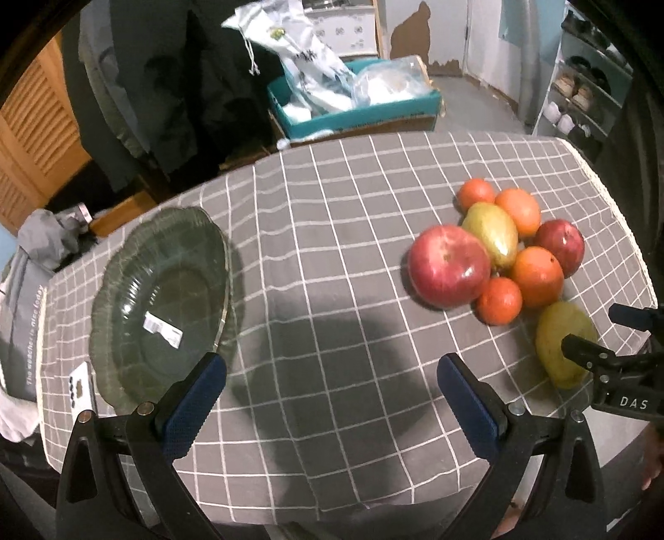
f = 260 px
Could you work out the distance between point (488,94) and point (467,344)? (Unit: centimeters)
approximately 179.6 cm
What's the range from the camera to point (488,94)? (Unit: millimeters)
approximately 1087 mm
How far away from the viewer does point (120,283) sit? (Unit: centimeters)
approximately 25.5 cm
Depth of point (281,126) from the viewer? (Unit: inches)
approximately 17.8 in
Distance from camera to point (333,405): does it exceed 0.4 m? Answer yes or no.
no
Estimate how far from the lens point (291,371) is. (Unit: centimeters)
approximately 19.0 cm
